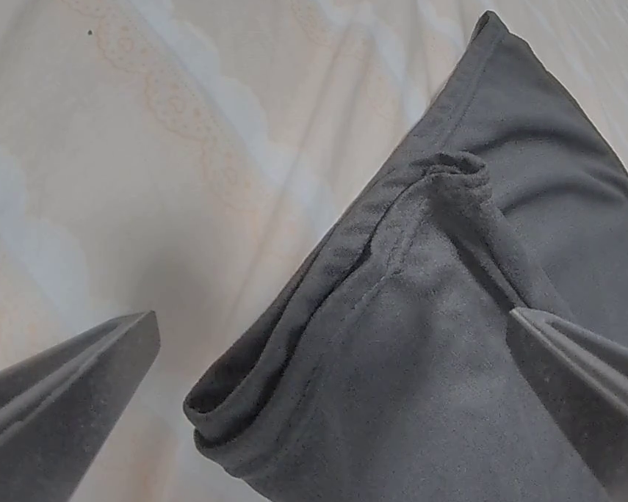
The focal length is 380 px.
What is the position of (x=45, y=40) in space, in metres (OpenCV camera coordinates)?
(-0.090, -0.062, 0.096)

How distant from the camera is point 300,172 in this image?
0.13 meters

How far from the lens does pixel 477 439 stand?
14.1cm

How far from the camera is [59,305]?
9.5 cm

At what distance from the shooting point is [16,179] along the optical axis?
0.09 meters

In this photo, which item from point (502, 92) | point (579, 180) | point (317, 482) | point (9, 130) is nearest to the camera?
point (9, 130)

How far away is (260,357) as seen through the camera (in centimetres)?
11.0

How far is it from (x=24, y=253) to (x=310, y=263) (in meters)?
0.08

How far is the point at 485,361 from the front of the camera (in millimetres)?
150

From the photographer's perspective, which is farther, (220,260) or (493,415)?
(493,415)

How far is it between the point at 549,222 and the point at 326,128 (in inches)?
5.50

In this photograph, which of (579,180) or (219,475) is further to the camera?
(579,180)

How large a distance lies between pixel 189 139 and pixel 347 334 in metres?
0.08

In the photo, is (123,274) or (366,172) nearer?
(123,274)

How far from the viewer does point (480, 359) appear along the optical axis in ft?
0.49

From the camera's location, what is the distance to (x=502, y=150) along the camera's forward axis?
0.18 m

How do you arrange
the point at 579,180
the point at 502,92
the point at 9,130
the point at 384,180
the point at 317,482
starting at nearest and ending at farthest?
1. the point at 9,130
2. the point at 317,482
3. the point at 384,180
4. the point at 502,92
5. the point at 579,180

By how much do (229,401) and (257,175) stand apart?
0.07 meters

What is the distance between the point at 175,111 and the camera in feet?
0.38

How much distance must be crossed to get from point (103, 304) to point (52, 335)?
0.02m

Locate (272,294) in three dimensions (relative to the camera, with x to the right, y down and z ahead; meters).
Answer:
(-0.012, 0.014, 0.120)

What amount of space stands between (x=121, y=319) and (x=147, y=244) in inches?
1.03

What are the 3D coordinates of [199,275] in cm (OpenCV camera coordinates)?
(-3.3, 0.8, 11.3)
